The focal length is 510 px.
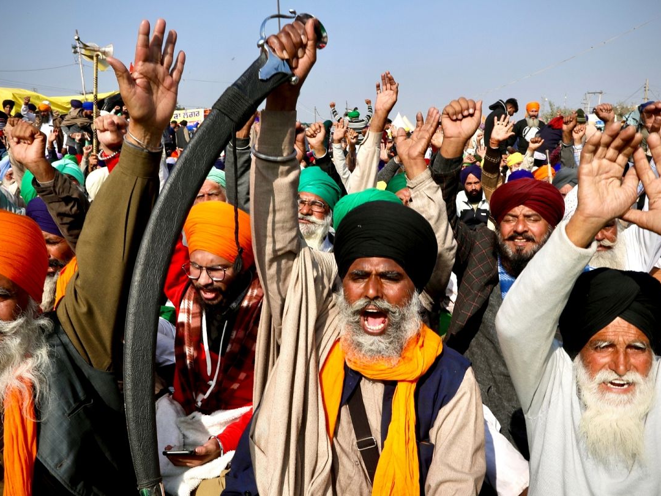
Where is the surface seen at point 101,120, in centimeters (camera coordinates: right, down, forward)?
(-175, -97, 393)

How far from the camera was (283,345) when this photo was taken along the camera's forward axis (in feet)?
7.19

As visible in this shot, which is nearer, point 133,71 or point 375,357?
point 133,71

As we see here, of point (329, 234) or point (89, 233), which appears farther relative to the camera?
point (329, 234)

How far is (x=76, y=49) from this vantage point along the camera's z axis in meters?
7.06

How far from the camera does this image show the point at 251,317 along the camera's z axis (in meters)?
2.97

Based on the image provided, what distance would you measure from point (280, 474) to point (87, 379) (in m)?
0.87

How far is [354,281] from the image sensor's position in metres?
2.51

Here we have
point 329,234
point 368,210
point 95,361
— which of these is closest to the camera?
point 95,361

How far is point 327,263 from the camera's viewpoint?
265 cm

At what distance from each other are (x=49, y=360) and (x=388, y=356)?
141 cm

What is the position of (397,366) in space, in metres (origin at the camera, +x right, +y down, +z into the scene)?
(0.30, 0.53, 2.27)

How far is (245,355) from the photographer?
293 centimetres

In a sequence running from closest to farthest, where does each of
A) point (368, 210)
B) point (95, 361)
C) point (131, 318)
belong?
point (131, 318)
point (95, 361)
point (368, 210)

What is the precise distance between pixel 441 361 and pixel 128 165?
5.12 feet

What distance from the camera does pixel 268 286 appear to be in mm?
2241

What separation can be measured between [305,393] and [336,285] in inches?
25.8

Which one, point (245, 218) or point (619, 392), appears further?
point (245, 218)

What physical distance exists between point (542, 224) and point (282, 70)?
2405 mm

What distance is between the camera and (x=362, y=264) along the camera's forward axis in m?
2.49

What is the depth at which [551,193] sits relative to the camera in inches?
142

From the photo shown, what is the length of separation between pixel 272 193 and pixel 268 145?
0.66ft

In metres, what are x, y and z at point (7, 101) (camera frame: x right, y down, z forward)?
(-8.33, -3.76, 13.28)
